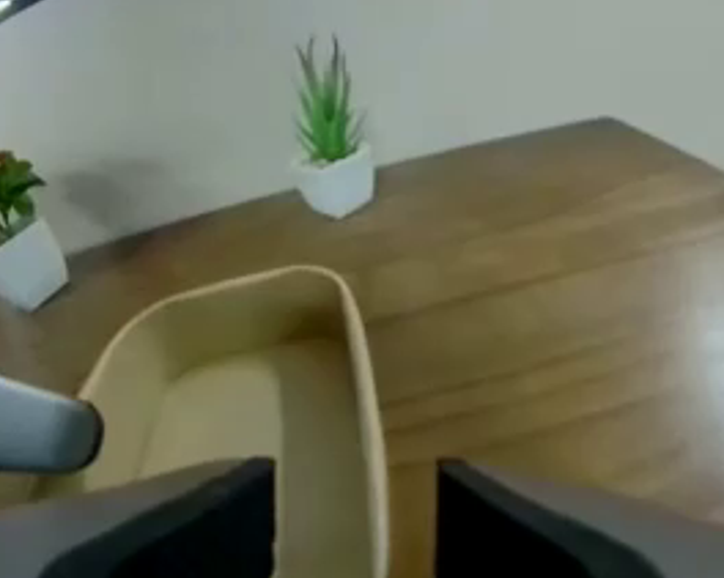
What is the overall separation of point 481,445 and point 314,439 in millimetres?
67

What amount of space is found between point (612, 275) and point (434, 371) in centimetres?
11.1

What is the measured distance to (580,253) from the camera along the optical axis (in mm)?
221

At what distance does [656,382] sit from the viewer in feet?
0.478

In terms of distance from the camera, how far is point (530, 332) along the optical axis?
18.6cm

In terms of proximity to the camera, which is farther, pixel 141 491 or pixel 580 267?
pixel 580 267

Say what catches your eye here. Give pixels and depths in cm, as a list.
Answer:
- container (218,368): 21.3 cm

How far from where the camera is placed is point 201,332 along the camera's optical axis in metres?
0.201

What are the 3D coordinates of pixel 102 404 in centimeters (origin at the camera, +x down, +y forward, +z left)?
(5.0, 15.6, 10.9)

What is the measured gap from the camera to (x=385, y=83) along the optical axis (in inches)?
13.72

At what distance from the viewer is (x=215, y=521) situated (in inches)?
2.84

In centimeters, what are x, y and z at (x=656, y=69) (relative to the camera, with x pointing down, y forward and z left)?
(-22.6, 34.8, -31.2)

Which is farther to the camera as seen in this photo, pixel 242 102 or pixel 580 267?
pixel 242 102

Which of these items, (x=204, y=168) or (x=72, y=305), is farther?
(x=204, y=168)

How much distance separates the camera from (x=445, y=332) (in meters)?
0.199

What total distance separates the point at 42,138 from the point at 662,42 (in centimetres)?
64.7

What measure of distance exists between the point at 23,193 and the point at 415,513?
0.396 metres

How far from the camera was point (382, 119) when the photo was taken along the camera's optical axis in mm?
367
